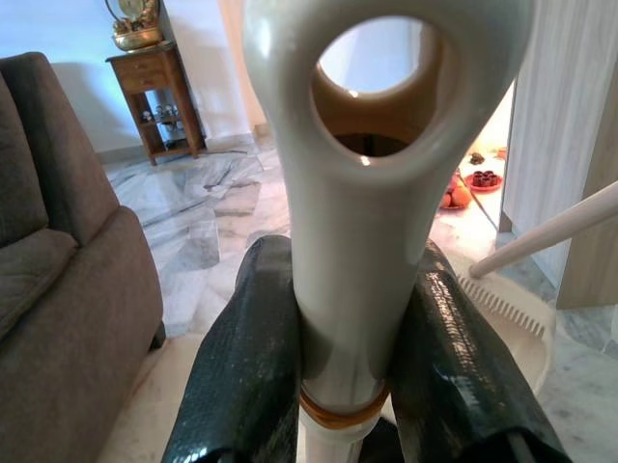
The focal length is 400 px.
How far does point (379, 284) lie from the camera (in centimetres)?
6.2

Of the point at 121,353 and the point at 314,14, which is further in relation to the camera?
the point at 121,353

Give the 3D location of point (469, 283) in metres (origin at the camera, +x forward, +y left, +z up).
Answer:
(0.440, -0.176, -0.059)

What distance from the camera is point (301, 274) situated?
0.06 meters

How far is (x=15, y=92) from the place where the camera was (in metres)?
0.77

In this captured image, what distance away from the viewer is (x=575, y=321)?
39.54 inches

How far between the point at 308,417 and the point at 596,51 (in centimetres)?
97.2

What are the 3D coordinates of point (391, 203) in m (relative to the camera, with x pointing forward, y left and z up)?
(0.061, -0.012, 0.004)

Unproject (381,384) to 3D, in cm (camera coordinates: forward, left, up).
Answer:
(8.2, -1.5, -3.2)

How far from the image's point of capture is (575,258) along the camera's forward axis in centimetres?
94.5

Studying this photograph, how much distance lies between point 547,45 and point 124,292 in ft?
3.81

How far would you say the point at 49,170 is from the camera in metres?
0.81

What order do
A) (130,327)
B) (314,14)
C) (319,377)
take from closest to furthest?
(314,14) → (319,377) → (130,327)

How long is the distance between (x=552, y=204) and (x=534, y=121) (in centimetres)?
22.9

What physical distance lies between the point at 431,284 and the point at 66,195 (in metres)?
0.94

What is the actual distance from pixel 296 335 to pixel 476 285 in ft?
1.36

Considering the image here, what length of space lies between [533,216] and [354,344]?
48.14 inches

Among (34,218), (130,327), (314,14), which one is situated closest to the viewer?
(314,14)

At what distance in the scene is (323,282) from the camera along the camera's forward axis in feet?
0.20

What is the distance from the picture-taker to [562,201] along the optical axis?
3.141 ft

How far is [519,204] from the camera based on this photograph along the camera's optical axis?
119.8 centimetres

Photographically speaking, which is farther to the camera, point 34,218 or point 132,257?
point 132,257
